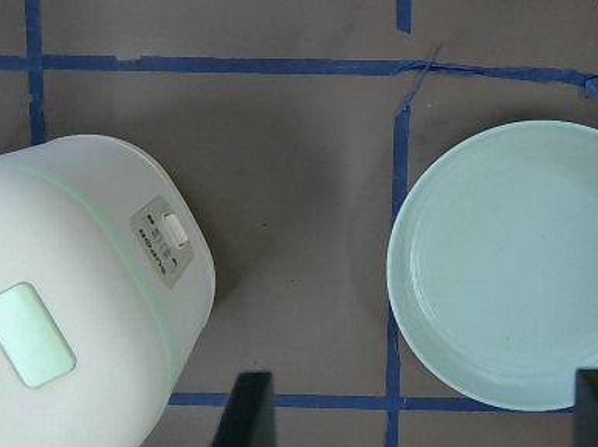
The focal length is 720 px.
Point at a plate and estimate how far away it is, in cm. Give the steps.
Location: (539, 252)
Endpoints: (538, 121), (538, 409)
Apparent span = 409 - 121 = 288 px
True span ~ 19.8 cm
Depth = focal length * true span / apparent span = 720 * 19.8 / 288 = 49.5 cm
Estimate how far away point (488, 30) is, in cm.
47.6
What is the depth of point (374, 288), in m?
0.504
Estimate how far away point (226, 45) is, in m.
0.478
